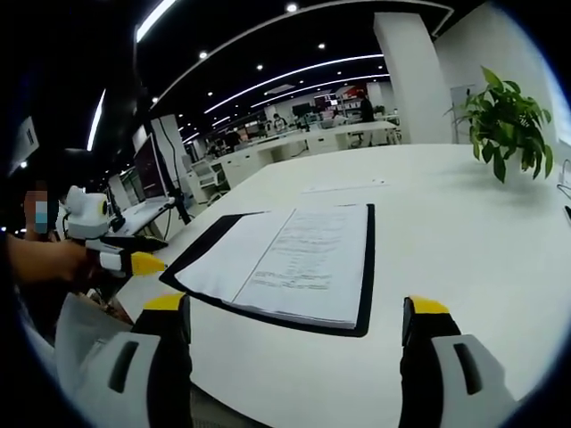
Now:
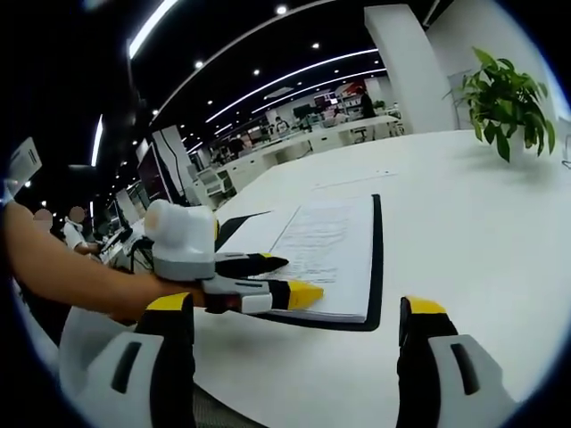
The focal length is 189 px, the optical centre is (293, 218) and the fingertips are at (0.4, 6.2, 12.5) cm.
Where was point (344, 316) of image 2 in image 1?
[336, 322]
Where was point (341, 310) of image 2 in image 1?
[333, 316]
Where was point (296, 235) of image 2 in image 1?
[291, 239]
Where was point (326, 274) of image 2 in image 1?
[319, 280]
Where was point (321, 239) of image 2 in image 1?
[316, 245]
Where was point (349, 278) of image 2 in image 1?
[341, 286]
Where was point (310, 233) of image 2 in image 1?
[305, 238]
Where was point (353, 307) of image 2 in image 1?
[344, 314]
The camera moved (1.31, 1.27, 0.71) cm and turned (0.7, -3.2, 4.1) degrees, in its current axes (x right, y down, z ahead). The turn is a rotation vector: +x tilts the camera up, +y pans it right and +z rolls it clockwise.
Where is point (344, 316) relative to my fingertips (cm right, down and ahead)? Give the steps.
Same point in image 1: (336, 322)
Lens distortion: significant, but it mostly cancels in the depth
Without the rotation = (336, 322) rotated by (-0.7, 3.2, -4.1) degrees = (355, 323)
Shift in x = 355 - 344 = 11 px
Pixels from centre = 355 - 293 = 62 px
Depth = (focal length * move right - pixels from centre * move ahead) / shift = (189 * 1.31 - 62 * 0.71) / 11 = (247.59 - 44.02) / 11 = 203.57 / 11 = 18.5 cm
Right of the camera ~ 5.8 cm
Down from the camera ~ 10.9 cm
From the fingertips = (right, down, depth) - fingertips = (5.8, 10.9, 18.5) - (0.4, 6.2, 12.5) = (5.4, 4.7, 6.0) cm
Is that point where the fingertips would close? no
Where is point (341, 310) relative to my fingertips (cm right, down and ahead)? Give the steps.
Same point in image 1: (333, 316)
Lens distortion: significant, but it mostly cancels in the depth
Without the rotation = (333, 316) rotated by (-0.7, 3.2, -4.1) degrees = (352, 317)
Shift in x = 352 - 341 = 11 px
Pixels from centre = 352 - 293 = 59 px
Depth = (focal length * move right - pixels from centre * move ahead) / shift = (189 * 1.31 - 59 * 0.71) / 11 = (247.59 - 41.89) / 11 = 205.7 / 11 = 18.7 cm
Right of the camera ~ 5.3 cm
Down from the camera ~ 10.3 cm
From the fingertips = (right, down, depth) - fingertips = (5.3, 10.3, 18.7) - (0.4, 6.2, 12.5) = (4.9, 4.1, 6.2) cm
Is that point where the fingertips would close? no
